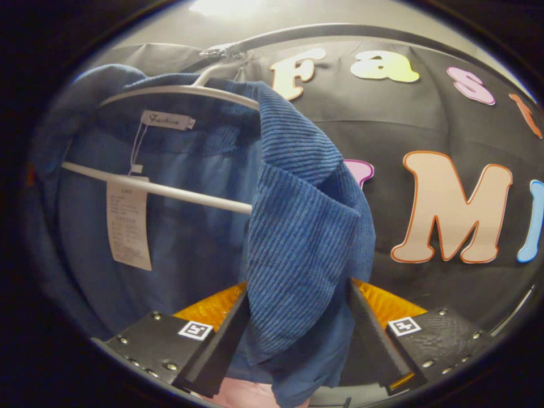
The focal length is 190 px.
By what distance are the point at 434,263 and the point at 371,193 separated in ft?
0.914

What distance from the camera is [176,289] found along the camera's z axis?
0.123m

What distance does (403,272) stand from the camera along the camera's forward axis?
1.124 ft

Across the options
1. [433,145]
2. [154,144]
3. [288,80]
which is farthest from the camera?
[288,80]

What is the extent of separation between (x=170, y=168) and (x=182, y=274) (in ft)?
0.319

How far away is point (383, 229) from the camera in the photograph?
378 mm

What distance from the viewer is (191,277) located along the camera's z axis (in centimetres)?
12.9

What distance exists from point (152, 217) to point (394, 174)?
1.532 ft

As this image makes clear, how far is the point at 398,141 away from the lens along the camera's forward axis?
0.350 m

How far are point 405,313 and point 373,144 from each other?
0.451m

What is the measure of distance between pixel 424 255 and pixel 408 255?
43mm

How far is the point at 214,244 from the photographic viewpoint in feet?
0.455

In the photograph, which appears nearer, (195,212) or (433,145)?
(195,212)

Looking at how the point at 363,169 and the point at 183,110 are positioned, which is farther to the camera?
the point at 363,169

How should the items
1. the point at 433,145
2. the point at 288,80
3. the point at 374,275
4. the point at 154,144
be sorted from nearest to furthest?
1. the point at 154,144
2. the point at 433,145
3. the point at 374,275
4. the point at 288,80

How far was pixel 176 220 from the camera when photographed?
5.05 inches

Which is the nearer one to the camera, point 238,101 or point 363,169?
point 238,101

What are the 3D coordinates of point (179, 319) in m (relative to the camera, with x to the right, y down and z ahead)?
(-0.057, 0.073, 0.073)

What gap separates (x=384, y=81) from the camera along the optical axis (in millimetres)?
371

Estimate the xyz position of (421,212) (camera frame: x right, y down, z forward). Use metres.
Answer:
(0.342, 0.019, 0.311)

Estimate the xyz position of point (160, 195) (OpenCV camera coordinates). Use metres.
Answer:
(-0.088, -0.008, 0.121)

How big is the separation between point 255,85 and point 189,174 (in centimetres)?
10.7

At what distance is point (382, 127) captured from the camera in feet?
1.230
